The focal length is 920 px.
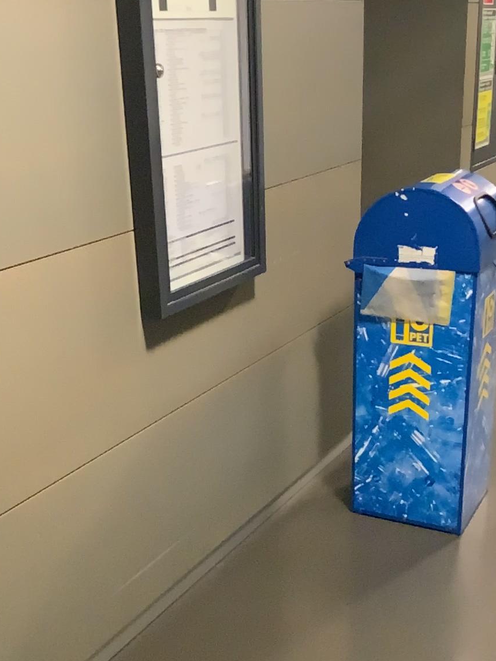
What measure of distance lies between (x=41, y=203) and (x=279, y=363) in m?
1.22

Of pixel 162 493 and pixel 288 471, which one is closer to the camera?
pixel 162 493

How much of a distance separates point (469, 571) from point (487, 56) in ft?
9.18

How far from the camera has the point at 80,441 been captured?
84.1 inches

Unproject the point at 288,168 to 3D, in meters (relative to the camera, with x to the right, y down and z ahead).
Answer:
(0.12, -0.49, 2.84)

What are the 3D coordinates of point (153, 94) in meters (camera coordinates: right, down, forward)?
(-0.22, -0.54, 2.18)

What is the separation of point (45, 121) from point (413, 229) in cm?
120

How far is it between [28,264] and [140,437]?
0.63 metres

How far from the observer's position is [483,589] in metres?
2.60

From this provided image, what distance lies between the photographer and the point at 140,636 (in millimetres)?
2416

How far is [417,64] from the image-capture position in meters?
4.18

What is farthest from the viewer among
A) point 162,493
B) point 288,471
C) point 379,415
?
point 288,471

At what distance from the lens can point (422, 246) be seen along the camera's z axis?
8.87 ft

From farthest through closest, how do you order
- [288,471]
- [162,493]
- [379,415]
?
[288,471] > [379,415] > [162,493]

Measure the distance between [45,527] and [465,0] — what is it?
10.2 ft

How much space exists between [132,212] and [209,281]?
14.9 inches

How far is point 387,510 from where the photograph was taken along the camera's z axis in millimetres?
2974

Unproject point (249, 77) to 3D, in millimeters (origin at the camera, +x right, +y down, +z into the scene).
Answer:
(2, -696, 2608)

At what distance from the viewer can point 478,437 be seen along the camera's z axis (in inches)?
117

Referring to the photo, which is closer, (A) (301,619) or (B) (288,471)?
(A) (301,619)

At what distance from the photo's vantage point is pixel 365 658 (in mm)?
2314

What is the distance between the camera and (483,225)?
9.27ft
